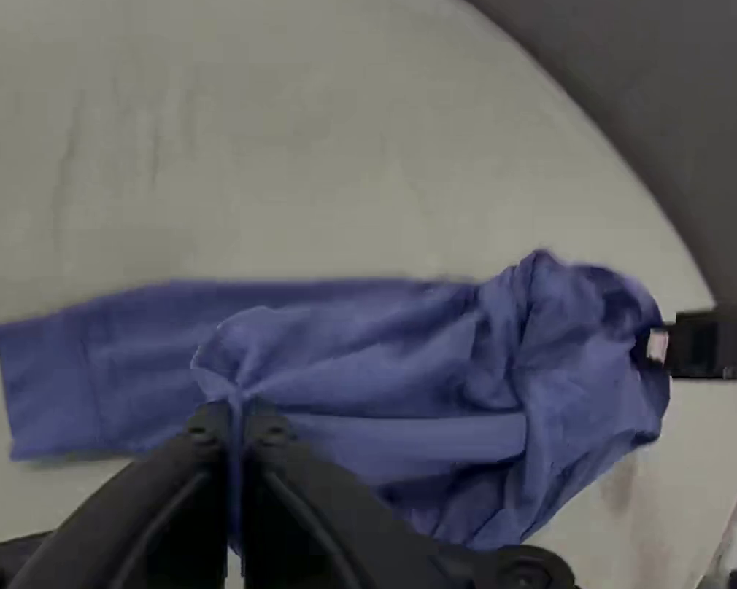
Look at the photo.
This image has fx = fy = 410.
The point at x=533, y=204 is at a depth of 52.4 cm.
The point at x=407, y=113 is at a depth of 51.0 cm.
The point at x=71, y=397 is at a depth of 18.4 cm.
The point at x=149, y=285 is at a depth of 23.2 cm.
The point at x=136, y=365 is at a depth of 21.1 cm.
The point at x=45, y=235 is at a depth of 22.1 cm.
